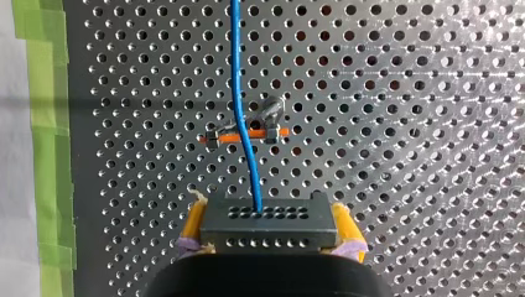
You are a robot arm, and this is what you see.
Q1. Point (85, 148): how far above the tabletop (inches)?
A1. 0.0 inches

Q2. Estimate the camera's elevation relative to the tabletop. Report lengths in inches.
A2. 12.8 inches

